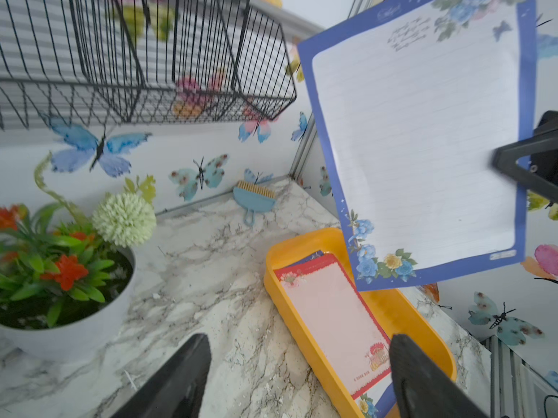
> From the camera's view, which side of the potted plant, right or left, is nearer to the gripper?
Right.
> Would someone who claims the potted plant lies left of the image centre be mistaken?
No.
